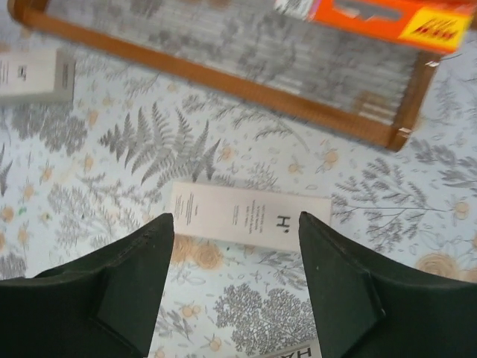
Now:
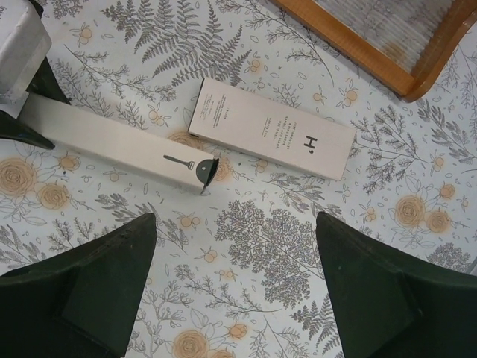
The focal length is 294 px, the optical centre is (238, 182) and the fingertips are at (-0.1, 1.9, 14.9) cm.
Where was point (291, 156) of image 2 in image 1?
[266, 239]
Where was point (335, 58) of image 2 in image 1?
[304, 125]
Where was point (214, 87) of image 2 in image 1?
[181, 188]
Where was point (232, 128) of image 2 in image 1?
[204, 222]
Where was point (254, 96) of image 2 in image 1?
[219, 188]
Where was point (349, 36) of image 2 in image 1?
[306, 105]
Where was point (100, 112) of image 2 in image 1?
[106, 224]
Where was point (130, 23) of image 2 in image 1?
[118, 145]
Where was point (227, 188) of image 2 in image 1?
[220, 274]
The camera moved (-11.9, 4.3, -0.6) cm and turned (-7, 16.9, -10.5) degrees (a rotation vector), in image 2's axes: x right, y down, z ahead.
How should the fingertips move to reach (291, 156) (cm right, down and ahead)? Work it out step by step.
In image 1: (266, 239)
Lens distortion: small
Without the rotation = (266, 239) rotated by (7, -16.9, 10.5) degrees = (171, 199)
Disparity in x = 171 - 291 = -120 px
Pixels from centre = 171 - 238 = -67 px
Depth = (focal length * move right - pixels from centre * move ahead) / disparity = (294 * (-11.9) - (-67) * (-0.6)) / (-120) = (-3498.6 - 40.2) / (-120) = -3538.8 / (-120) = 29.5 cm
Right of the camera = (x - centre x) * depth / focal length = (291 - 238) * 29.5 / 294 = 5.3 cm
Down from the camera = (y - centre y) * depth / focal length = (156 - 182) * 29.5 / 294 = -2.6 cm
Offset = (right, down, depth) - fingertips = (5.3, -2.6, 29.5) - (-0.1, 1.9, 14.9) = (5.4, -4.5, 14.6) cm
Between the fingers? no
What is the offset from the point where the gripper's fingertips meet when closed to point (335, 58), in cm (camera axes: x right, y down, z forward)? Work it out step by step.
In image 1: (304, 125)
Lens distortion: small
Without the rotation = (304, 125) rotated by (7, -16.9, 10.5) degrees = (230, 94)
Disparity in x = 230 - 335 = -105 px
Pixels from centre = 230 - 238 = -8 px
Depth = (focal length * move right - pixels from centre * move ahead) / disparity = (294 * (-11.9) - (-8) * (-0.6)) / (-105) = (-3498.6 - 4.8) / (-105) = -3503.4 / (-105) = 33.4 cm
Right of the camera = (x - centre x) * depth / focal length = (335 - 238) * 33.4 / 294 = 11.0 cm
Down from the camera = (y - centre y) * depth / focal length = (58 - 182) * 33.4 / 294 = -14.1 cm
Offset = (right, down, depth) - fingertips = (11.0, -14.1, 33.4) - (-0.1, 1.9, 14.9) = (11.1, -16.0, 18.5) cm
Between the fingers? no
